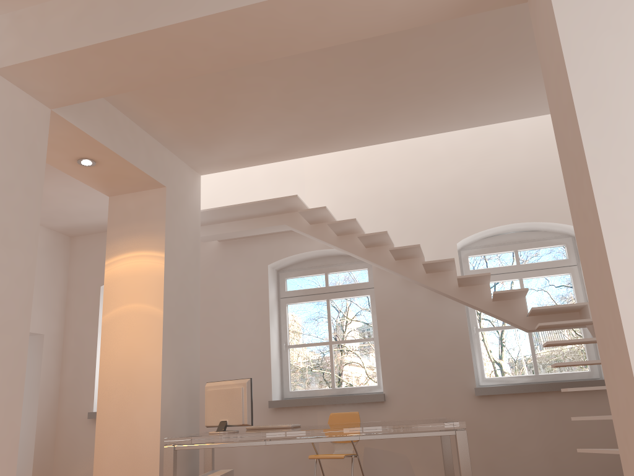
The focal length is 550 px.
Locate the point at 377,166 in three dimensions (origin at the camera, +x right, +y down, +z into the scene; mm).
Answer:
(754, -884, 6788)

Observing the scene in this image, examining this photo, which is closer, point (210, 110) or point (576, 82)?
point (576, 82)

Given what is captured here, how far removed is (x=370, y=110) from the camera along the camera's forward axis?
16.0ft

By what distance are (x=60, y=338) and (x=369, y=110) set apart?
17.1ft

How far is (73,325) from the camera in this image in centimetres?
737

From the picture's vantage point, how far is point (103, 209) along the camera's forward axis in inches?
268

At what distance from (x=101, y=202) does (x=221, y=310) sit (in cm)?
195

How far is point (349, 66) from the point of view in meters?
4.22

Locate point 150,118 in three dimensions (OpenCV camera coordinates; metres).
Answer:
(-1.45, -1.04, 4.78)

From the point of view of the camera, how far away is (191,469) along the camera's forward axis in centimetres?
500

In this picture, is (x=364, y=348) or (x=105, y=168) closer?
(x=105, y=168)

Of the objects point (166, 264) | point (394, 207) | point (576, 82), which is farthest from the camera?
point (394, 207)

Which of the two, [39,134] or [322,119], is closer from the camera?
[39,134]

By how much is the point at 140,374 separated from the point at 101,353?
1.48 feet

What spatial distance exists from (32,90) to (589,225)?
11.1 feet

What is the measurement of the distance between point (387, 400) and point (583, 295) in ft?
8.08

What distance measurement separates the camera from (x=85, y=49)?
10.6ft

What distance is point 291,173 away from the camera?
7086mm

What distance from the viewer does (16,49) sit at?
3.35 m

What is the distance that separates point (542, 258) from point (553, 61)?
19.3ft

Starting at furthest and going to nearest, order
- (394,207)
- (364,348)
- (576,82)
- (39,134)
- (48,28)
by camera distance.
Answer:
(364,348) > (394,207) > (39,134) > (48,28) > (576,82)

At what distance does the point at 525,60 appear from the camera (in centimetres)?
428

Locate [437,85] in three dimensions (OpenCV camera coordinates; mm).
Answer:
(998, -1260, 4552)
